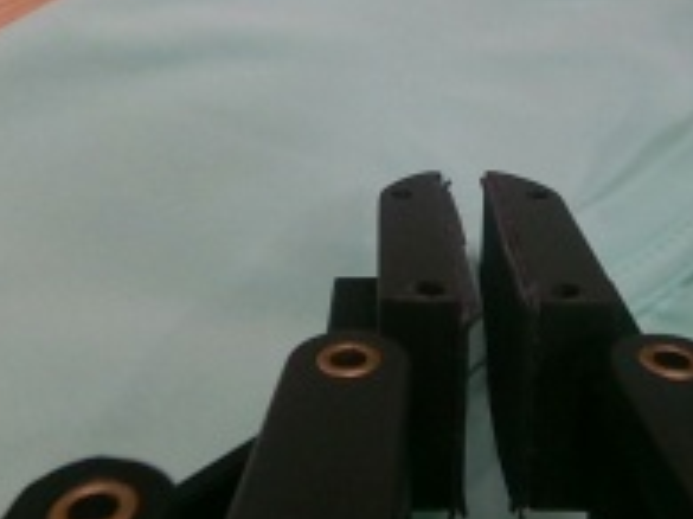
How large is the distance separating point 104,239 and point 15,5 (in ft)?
0.200

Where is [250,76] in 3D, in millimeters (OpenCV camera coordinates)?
(-19, -37, 155)

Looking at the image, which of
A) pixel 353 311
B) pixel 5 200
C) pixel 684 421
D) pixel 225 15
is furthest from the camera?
pixel 225 15

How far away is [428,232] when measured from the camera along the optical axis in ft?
0.297

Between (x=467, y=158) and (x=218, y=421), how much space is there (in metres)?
0.066

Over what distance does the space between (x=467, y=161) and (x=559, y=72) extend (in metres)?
0.036

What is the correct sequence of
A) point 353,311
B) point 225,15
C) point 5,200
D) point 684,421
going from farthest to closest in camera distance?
point 225,15, point 5,200, point 353,311, point 684,421

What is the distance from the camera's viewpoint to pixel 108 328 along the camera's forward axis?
12.6cm

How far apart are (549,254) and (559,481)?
0.024 m

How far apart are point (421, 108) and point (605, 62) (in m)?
0.044

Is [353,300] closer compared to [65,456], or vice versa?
[353,300]

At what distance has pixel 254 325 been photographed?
0.128 m

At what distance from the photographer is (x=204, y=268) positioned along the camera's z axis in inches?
5.23

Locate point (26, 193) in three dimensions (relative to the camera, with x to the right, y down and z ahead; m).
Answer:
(-0.055, -0.012, 0.137)

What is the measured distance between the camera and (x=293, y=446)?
0.207 feet

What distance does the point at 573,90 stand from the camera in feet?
0.521

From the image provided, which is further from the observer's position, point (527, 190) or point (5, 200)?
point (5, 200)

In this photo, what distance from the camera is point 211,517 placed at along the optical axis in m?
0.068

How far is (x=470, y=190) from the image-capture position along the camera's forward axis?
0.456 ft

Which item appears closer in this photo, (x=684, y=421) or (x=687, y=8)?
(x=684, y=421)

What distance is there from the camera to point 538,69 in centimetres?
16.2

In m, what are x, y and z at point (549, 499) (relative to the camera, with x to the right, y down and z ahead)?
(0.021, 0.024, 0.080)
